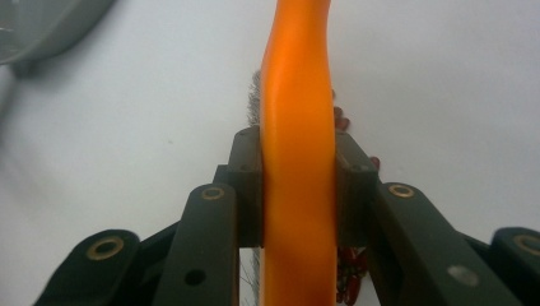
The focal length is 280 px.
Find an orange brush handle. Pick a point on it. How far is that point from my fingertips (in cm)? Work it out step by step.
Where the fingertips would meet: pixel (291, 169), depth ≈ 11.2 cm
Orange brush handle: pixel (297, 115), depth ≈ 7.1 cm
Ahead = object depth − fingertip depth = 7.1 − 11.2 = -4.1 cm
Right of the fingertips ≈ -0.2 cm
Down from the fingertips ≈ -1.6 cm
Straight-line distance = √(ahead² + right² + down²) = √((-4.1)² + (-0.2)² + (-1.6)²) = 4.4 cm
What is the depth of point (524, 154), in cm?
12.3
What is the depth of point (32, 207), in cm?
24.0
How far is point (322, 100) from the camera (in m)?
0.07
